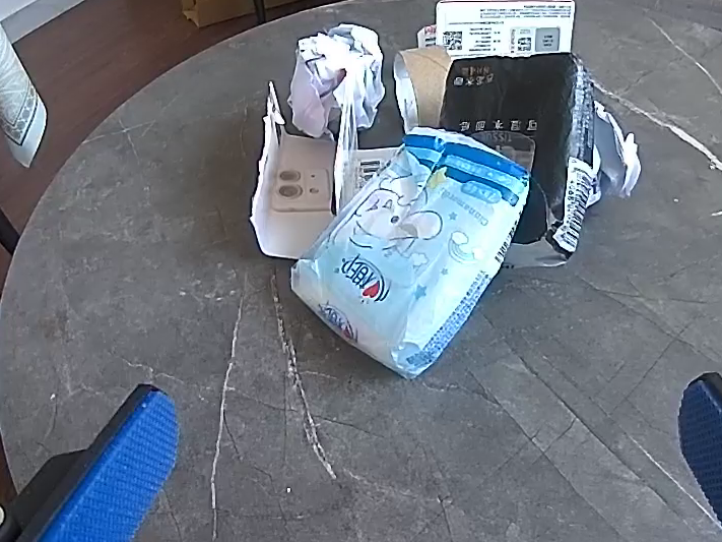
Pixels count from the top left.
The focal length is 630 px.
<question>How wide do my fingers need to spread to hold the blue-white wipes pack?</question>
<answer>around 7.6 cm</answer>
